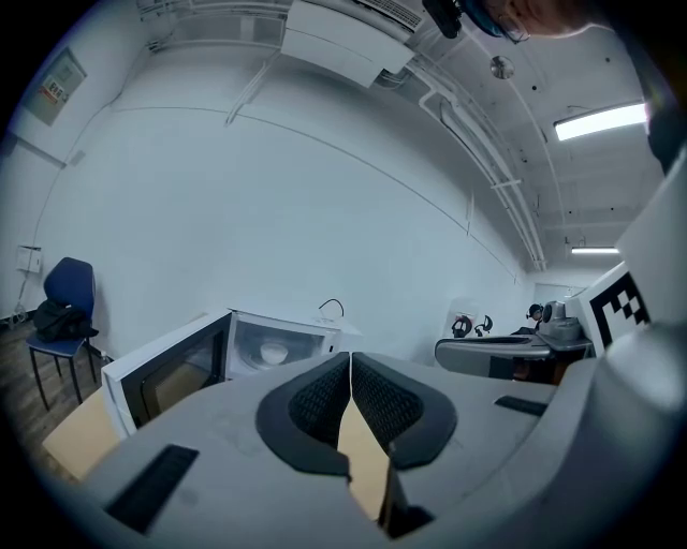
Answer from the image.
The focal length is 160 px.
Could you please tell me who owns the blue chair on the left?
I'm sorry, but the photo doesn't show who owns the chair.
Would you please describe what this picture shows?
It is a fisheye view over a gripper with dark fingertips, facing an open microwave in a white-walled room with a blue chair to the left and part of a person's face at the top.
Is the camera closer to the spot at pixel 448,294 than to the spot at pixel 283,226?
No
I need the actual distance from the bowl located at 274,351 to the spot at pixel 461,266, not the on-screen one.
~6.3 feet
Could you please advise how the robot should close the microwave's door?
Please push gently on the outer side of the door, near its free edge, and swing it slowly until it latches.
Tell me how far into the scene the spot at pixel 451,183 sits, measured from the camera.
~5.1 feet
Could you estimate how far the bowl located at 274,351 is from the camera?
~1.6 feet
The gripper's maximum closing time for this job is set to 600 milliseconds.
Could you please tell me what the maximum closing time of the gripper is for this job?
The maximum closing time is 600 milliseconds.
